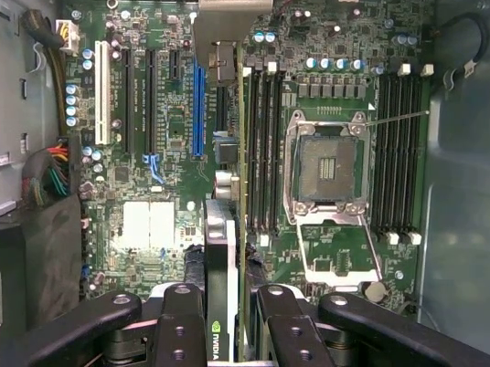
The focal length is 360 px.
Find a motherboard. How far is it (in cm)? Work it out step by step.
Location: (332, 69)
Edge pixels: (70, 131), (424, 145)
Span in the image = √((424 − 70)² + (145 − 131)²) = 354 px
True span ≈ 31.4 cm
Distance = focal length × true span / span in the image = 360 × 31.4 / 354 = 31.9 cm
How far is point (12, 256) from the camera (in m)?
0.198
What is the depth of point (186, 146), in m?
0.318
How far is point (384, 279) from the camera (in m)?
0.334
